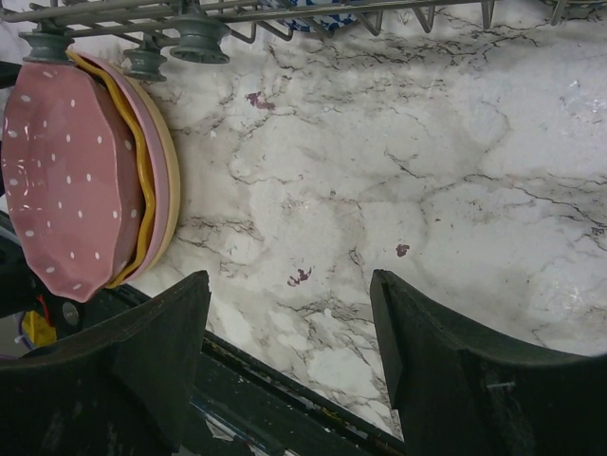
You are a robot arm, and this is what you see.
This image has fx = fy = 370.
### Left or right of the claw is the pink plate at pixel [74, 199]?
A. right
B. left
B

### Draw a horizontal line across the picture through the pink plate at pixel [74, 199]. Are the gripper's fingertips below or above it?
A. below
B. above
A

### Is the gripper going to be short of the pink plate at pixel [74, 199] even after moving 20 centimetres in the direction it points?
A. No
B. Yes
A

